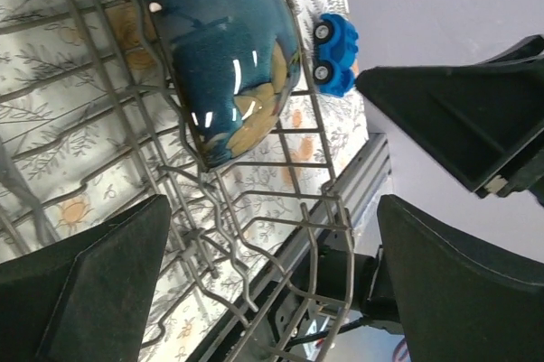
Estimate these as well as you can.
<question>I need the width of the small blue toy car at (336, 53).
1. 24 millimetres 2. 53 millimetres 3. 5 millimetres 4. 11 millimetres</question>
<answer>2.</answer>
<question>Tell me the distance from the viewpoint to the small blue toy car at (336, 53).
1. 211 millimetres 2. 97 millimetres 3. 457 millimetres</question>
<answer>3.</answer>
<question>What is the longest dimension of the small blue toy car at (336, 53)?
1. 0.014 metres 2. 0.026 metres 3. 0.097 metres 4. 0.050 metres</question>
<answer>3.</answer>
